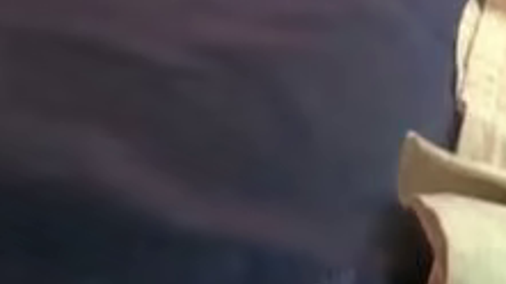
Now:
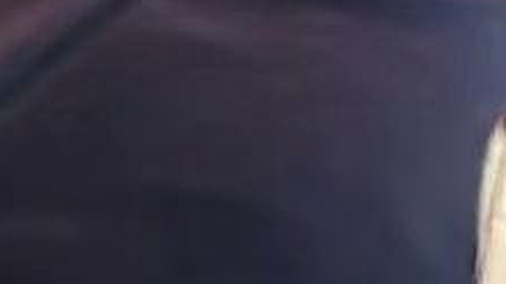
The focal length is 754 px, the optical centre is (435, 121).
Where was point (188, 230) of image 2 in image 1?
[41, 65]
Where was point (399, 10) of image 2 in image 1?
out of view
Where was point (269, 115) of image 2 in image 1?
out of view
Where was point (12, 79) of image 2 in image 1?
out of view
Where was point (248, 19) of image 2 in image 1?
out of view
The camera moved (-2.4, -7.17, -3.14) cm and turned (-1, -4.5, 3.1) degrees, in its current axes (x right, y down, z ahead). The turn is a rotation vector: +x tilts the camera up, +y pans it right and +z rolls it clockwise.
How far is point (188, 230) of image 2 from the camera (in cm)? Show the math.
In image 1: (41, 65)
Lens distortion: small
Corrected for the turn = (41, 65) rotated by (1, 4.5, -3.1) degrees = (110, 73)
Shift in y = 73 - 230 = -157 px
Pixels from centre = 73 - 121 = -48 px
Depth = (focal length * move down - pixels from centre * move ahead) / shift = (754 * (-7.17) - (-48) * (-3.14)) / (-157) = (-5406.18 - 150.72) / (-157) = -5556.9 / (-157) = 35.4 cm
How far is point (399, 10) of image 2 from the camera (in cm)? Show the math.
In image 1: out of view, so can't triangulate
Depth by eye: about 60.1 cm
